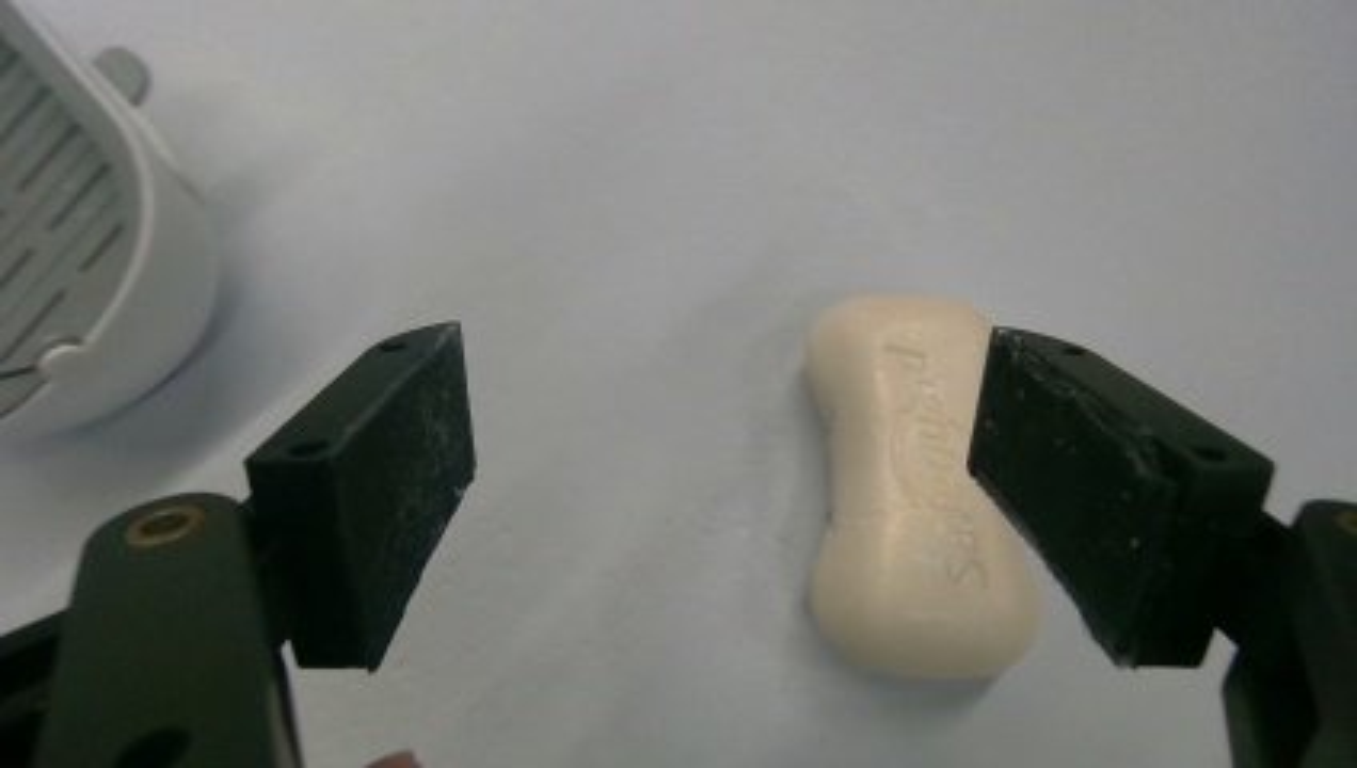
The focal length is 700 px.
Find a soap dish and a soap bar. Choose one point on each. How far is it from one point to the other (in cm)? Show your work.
Soap dish: at (78, 273), depth ≈ 17.2 cm
Soap bar: at (913, 494), depth ≈ 15.4 cm
Gap across the image ≈ 20.8 cm
Depth gap = 17.2 − 15.4 = 1.8 cm
Distance = √(gap across the image² + depth gap²) = √(20.8² + 1.8²) = 20.9 cm
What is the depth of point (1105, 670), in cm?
17.1
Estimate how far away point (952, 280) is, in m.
0.206
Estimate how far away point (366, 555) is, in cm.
7.6
